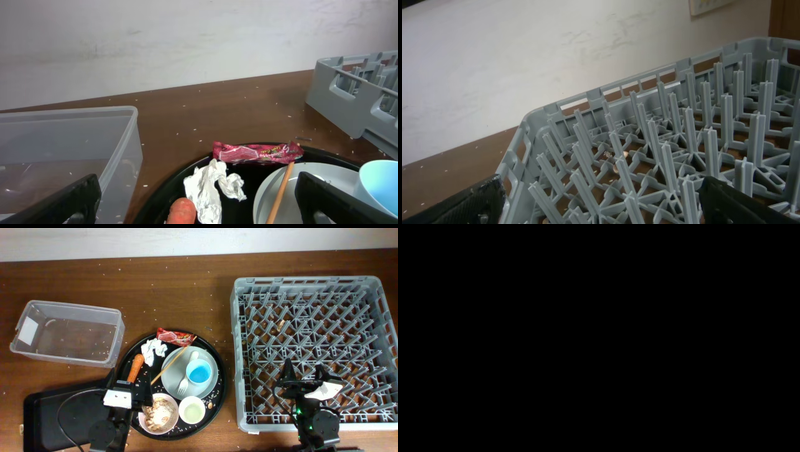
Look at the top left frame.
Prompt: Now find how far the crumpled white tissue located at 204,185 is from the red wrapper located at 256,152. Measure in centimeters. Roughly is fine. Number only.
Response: 10

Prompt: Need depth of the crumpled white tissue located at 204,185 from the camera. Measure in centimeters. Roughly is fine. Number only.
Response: 27

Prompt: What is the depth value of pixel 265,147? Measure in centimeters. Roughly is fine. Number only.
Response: 32

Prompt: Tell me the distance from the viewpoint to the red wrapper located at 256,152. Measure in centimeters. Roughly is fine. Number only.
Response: 31

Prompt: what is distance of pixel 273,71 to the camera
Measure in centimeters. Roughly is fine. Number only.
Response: 66

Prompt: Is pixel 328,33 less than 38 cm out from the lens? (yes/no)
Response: No

